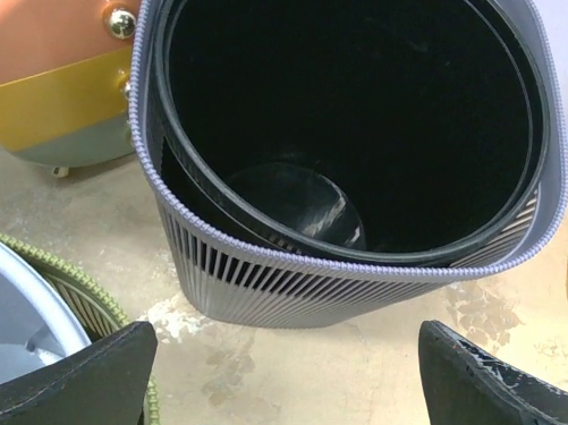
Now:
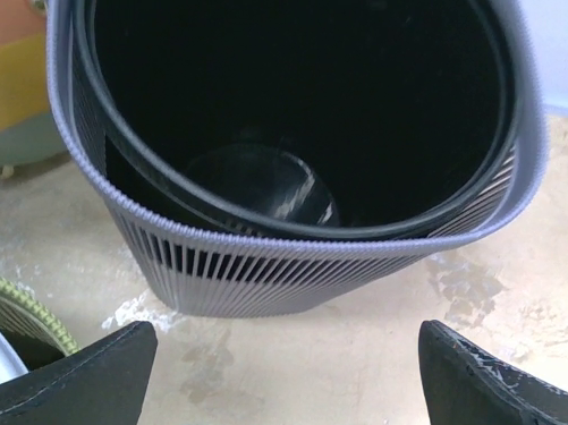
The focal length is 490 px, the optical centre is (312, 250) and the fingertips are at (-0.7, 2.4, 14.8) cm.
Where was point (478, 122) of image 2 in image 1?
[504, 165]
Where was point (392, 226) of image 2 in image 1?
[419, 254]
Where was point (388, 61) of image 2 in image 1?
[425, 100]
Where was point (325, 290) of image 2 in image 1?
[348, 309]
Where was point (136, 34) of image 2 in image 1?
[200, 56]
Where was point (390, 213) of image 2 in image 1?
[415, 241]
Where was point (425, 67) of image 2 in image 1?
[460, 108]
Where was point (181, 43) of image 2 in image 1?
[237, 66]
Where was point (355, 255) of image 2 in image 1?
[382, 278]
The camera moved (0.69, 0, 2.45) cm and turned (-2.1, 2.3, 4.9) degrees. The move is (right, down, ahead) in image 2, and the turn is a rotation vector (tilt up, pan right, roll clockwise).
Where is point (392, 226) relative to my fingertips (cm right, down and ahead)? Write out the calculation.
In image 1: (419, 254)
Lens distortion: small
Corrected for the turn = (419, 254) rotated by (2.1, -2.3, -4.9) degrees = (398, 228)
Disparity in x = 398 - 392 = 6 px, too small to triangulate
Depth ~ 22.5 cm
Right of the camera = (x - centre x) * depth / focal length = (392 - 312) * 22.5 / 490 = 3.7 cm
Down from the camera = (y - centre y) * depth / focal length = (226 - 250) * 22.5 / 490 = -1.1 cm
Offset = (right, down, depth) - fingertips = (3.7, -1.1, 22.5) - (-0.7, 2.4, 14.8) = (4.4, -3.5, 7.7) cm
Is that point where the fingertips would close? no
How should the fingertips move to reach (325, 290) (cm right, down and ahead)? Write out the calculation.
In image 1: (348, 309)
Lens distortion: small
Corrected for the turn = (348, 309) rotated by (2.1, -2.3, -4.9) degrees = (332, 288)
Disparity in x = 332 - 325 = 7 px, too small to triangulate
Depth ~ 34.1 cm
Right of the camera = (x - centre x) * depth / focal length = (325 - 312) * 34.1 / 490 = 0.9 cm
Down from the camera = (y - centre y) * depth / focal length = (290 - 250) * 34.1 / 490 = 2.8 cm
Offset = (right, down, depth) - fingertips = (0.9, 2.8, 34.1) - (-0.7, 2.4, 14.8) = (1.6, 0.4, 19.3) cm
Is that point where the fingertips would close? no
